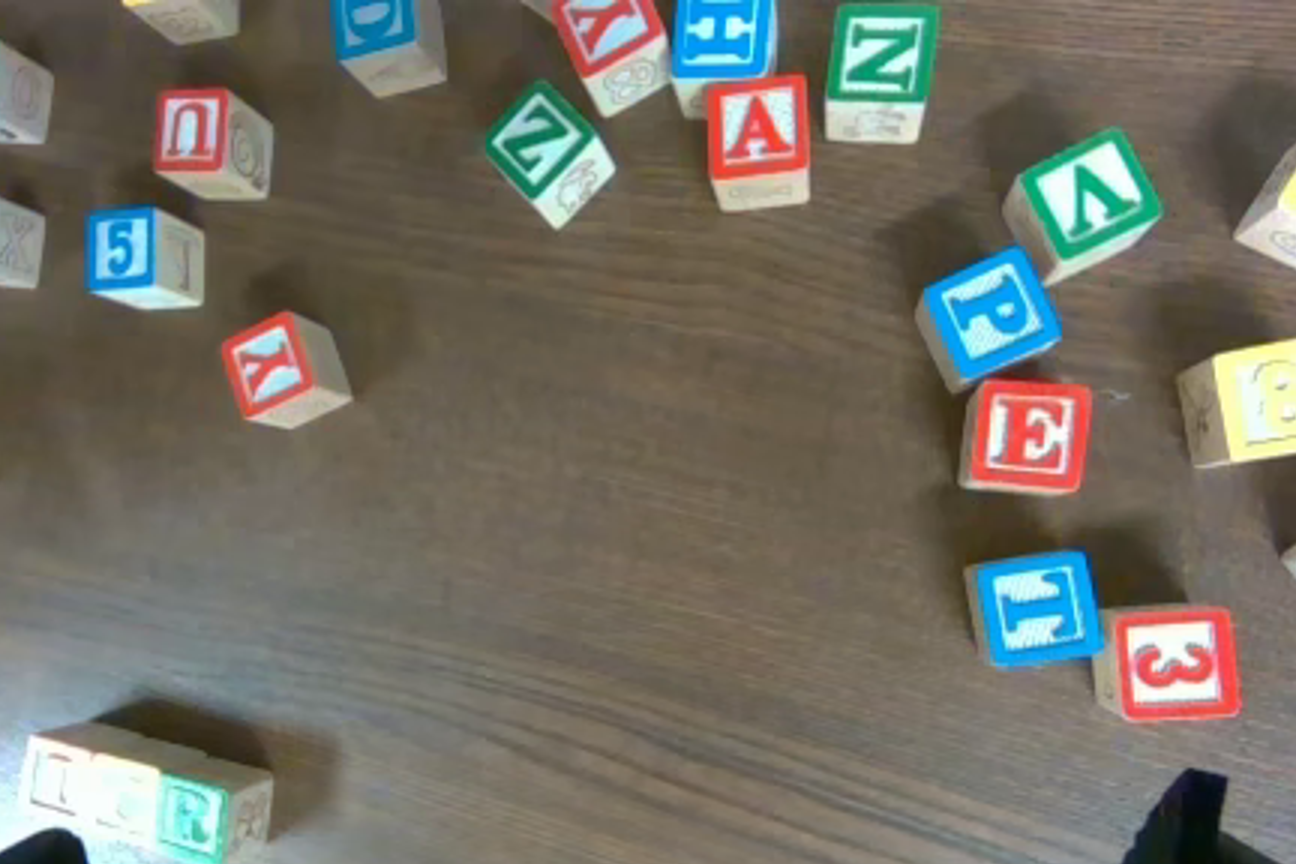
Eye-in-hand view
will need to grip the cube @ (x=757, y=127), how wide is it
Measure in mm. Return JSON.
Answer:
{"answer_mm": 30}
